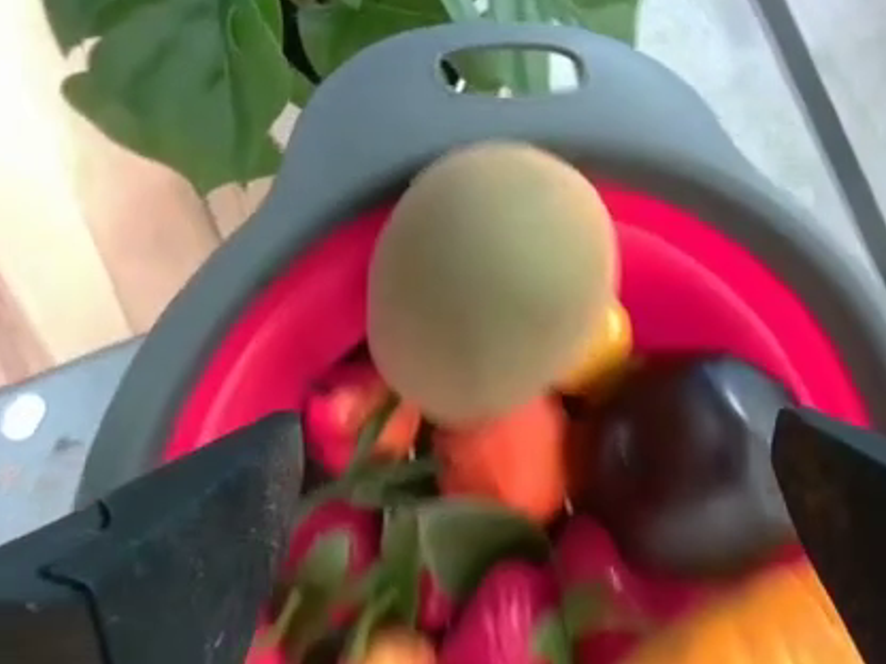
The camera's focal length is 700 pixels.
Width across the tan kiwi, please.
A) 4.7 cm B) 2.6 cm
A
How far from the camera would you say the tan kiwi is?
A) 12.9 cm B) 28.1 cm
A
